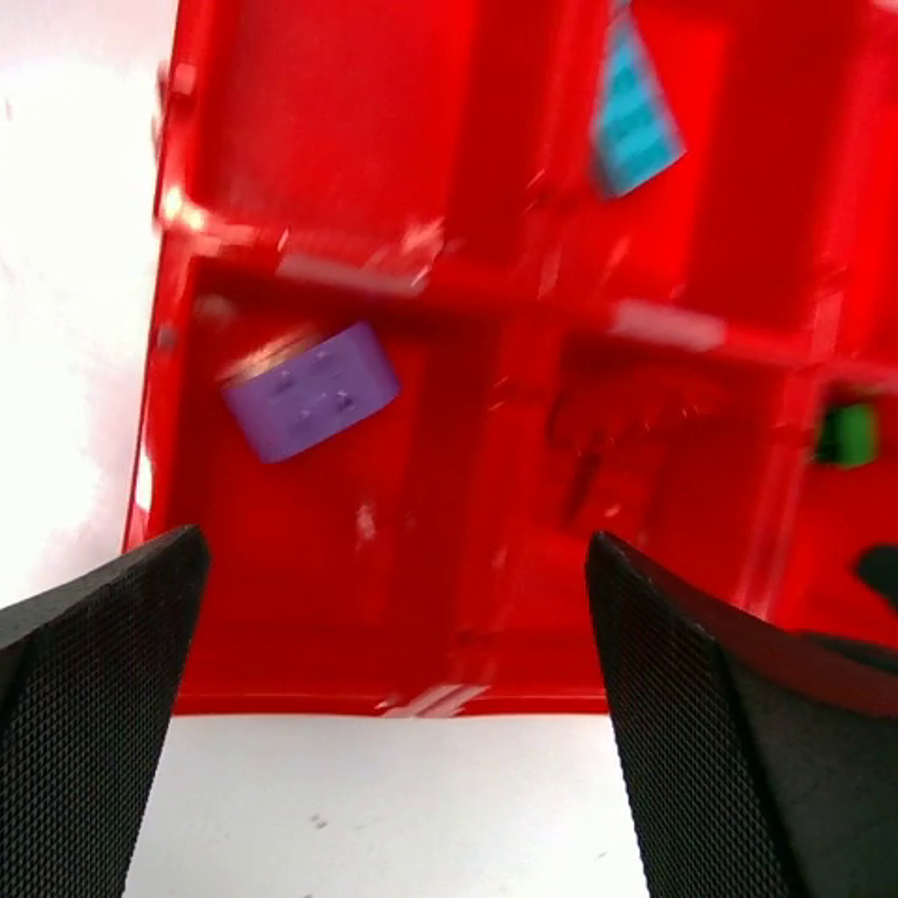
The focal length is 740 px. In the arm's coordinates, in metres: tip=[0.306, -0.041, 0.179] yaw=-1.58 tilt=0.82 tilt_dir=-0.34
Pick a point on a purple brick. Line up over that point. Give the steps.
Purple brick: at (309, 391)
Spot straight below the gripper: (293, 459)
Error right in the image ~ 0.005 m
Error up in the image ~ 0.026 m
Image right, in the arm's axes = (cos(yaw), sin(yaw)) = (cos(-1.58), sin(-1.58)) = (-0.009, -1.000)
Image up, in the arm's axes = (-sin(yaw), cos(yaw)) = (1.000, -0.009)
Move = error right * image right + error up * image up = 0.005 * (-0.009, -1.000) + 0.026 * (1.000, -0.009) = (0.026, -0.005) m
Goal = tip + move = (0.306, -0.041) + (0.026, -0.005) = (0.332, -0.046) m
Length of the move = sqrt(0.026**2 + (-0.005)**2) = 0.026 m
Lined up already (within 0.02 m)? 0.026 >= 0.02, so no
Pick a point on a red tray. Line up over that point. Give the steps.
Red tray: at (259, 698)
Spot straight below the gripper: (293, 459)
Error right in the image ~ -0.015 m
Error up in the image ~ -0.089 m
Image right, in the arm's axes = (cos(yaw), sin(yaw)) = (cos(-1.58), sin(-1.58)) = (-0.009, -1.000)
Image up, in the arm's axes = (-sin(yaw), cos(yaw)) = (1.000, -0.009)
Move = error right * image right + error up * image up = -0.015 * (-0.009, -1.000) + (-0.089) * (1.000, -0.009) = (-0.089, 0.016) m
Goal = tip + move = (0.306, -0.041) + (-0.089, 0.016) = (0.217, -0.025) m
Length of the move = sqrt((-0.089)**2 + 0.016**2) = 0.090 m
Lined up already (within 0.02 m)? 0.090 >= 0.02, so no
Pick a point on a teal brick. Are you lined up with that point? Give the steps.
Teal brick: at (635, 116)
Spot straight below the gripper: (293, 459)
Error right in the image ~ 0.141 m
Error up in the image ~ 0.137 m
Image right, in the arm's axes = (cos(yaw), sin(yaw)) = (cos(-1.58), sin(-1.58)) = (-0.009, -1.000)
Image up, in the arm's axes = (-sin(yaw), cos(yaw)) = (1.000, -0.009)
Move = error right * image right + error up * image up = 0.141 * (-0.009, -1.000) + 0.137 * (1.000, -0.009) = (0.136, -0.142) m
Goal = tip + move = (0.306, -0.041) + (0.136, -0.142) = (0.442, -0.183) m
Length of the move = sqrt(0.136**2 + (-0.142)**2) = 0.197 m
Lined up (within 0.02 m)? 0.197 >= 0.02, so no
